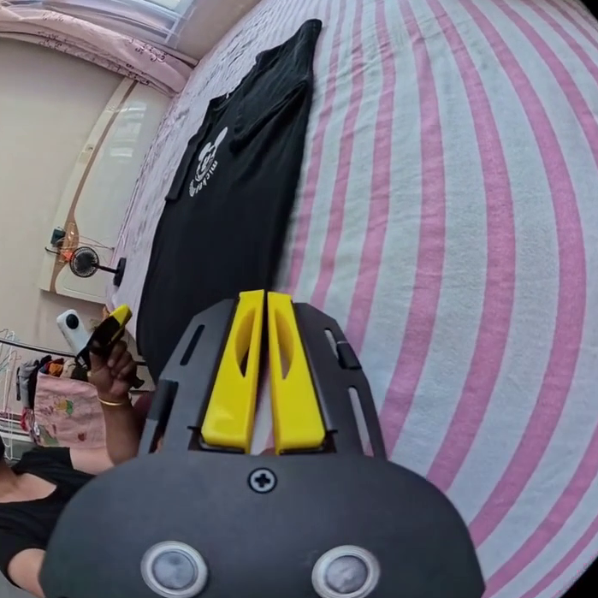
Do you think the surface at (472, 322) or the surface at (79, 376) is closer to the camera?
The surface at (472, 322)

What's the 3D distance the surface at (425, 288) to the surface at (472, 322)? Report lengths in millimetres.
34 millimetres

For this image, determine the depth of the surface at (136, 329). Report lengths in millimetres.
650 millimetres

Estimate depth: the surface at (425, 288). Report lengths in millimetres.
132 millimetres

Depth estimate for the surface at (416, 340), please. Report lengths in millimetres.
130 millimetres

